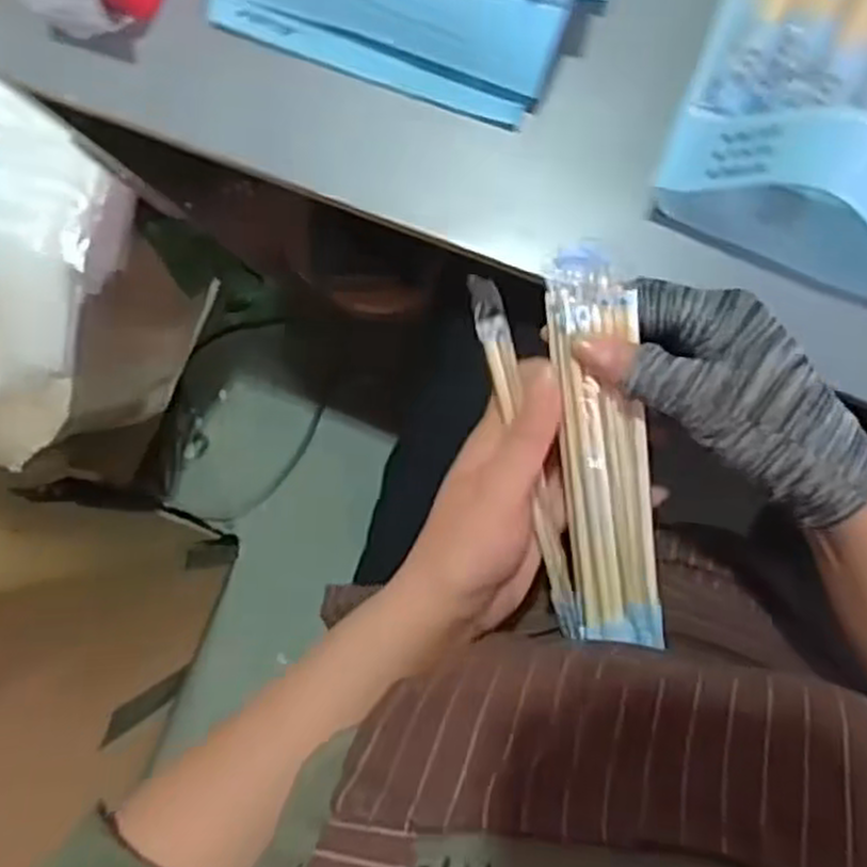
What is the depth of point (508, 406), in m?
0.385
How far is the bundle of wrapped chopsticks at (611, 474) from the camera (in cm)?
39.4
